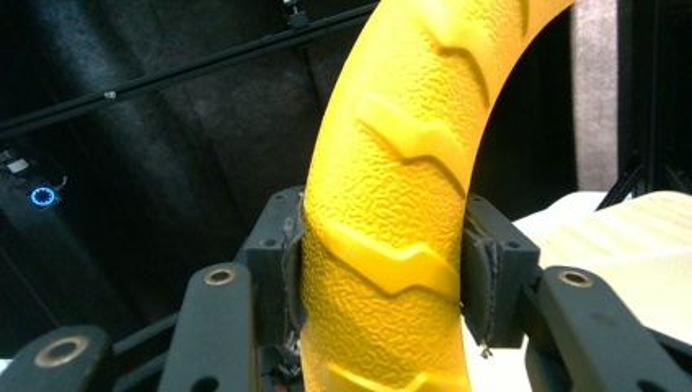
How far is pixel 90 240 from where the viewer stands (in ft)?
3.761

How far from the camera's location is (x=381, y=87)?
0.075m

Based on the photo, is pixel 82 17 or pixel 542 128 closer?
pixel 82 17

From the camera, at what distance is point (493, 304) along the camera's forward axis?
0.254 ft

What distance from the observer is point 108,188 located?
1092 millimetres

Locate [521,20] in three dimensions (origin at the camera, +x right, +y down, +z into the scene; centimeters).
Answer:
(3.9, -3.9, 7.8)

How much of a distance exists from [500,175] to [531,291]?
1362 millimetres

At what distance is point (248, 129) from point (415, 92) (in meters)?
1.070

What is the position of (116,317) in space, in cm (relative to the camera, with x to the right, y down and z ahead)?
(-82.2, 43.9, 126.6)

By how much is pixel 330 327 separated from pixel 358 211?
2.8 centimetres

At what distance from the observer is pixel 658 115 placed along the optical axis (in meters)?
1.078

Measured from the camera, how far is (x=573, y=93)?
1224mm

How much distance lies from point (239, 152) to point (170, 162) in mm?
207

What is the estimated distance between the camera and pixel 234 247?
1207 mm

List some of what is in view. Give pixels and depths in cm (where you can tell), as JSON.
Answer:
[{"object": "ring", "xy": [400, 164]}, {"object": "white bin", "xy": [621, 227], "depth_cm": 45.9}]

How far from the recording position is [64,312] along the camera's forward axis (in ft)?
4.004

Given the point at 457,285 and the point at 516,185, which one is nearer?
the point at 457,285

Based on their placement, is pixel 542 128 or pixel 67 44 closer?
pixel 67 44
